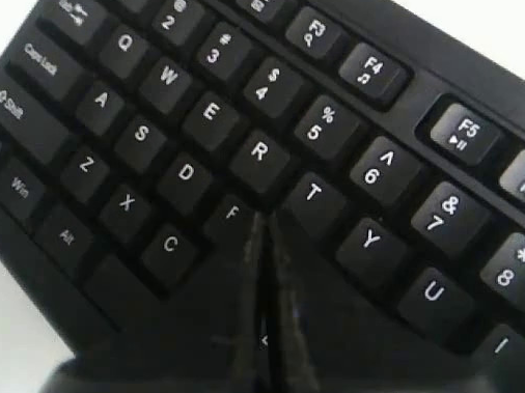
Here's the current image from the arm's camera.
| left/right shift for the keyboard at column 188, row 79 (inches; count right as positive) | -0.9 |
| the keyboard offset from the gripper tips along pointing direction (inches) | 2.0 |
